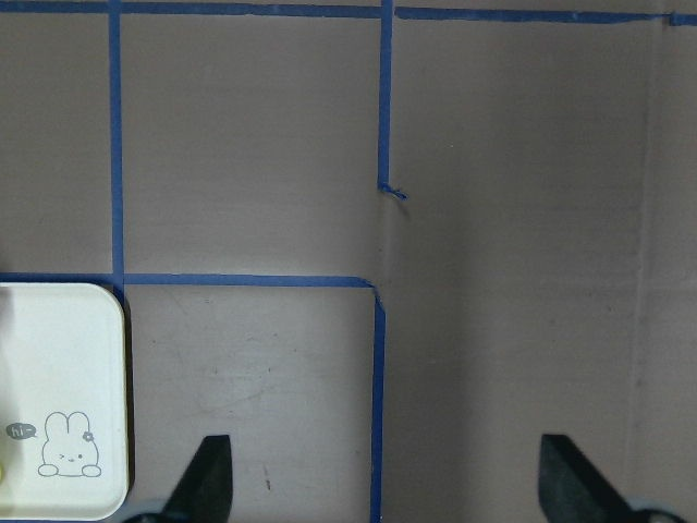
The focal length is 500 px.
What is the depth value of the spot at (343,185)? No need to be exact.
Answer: It's about 46 cm away.
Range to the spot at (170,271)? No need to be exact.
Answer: 46 cm, roughly.
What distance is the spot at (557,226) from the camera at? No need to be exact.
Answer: Close to 46 cm.
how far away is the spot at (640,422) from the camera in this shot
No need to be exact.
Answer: Its depth is about 48 cm.
